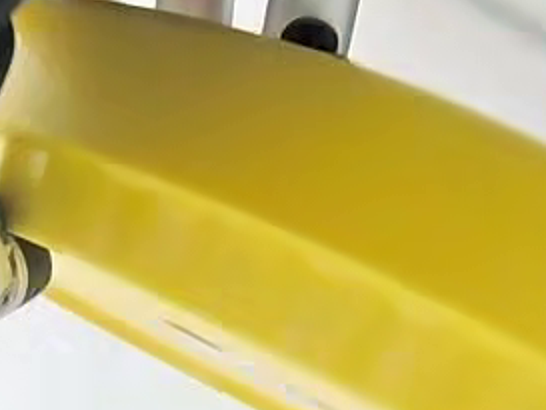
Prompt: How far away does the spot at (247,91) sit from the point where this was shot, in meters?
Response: It's about 0.098 m away.

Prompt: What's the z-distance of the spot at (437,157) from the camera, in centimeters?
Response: 10.0 cm.

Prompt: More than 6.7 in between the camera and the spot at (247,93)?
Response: No.

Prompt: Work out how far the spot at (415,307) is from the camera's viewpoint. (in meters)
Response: Maybe 0.099 m.

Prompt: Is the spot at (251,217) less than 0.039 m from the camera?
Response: No.

